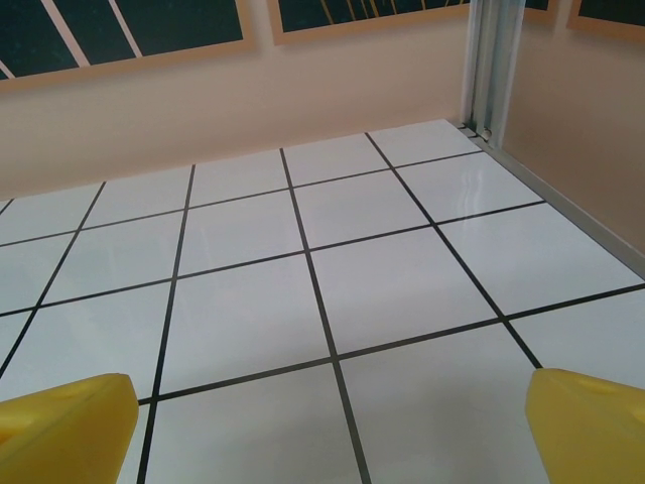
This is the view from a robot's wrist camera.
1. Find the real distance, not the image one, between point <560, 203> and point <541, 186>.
approximately 3.0 cm
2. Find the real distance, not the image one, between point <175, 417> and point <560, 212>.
approximately 30.0 cm
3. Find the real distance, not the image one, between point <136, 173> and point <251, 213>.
approximately 20.3 cm
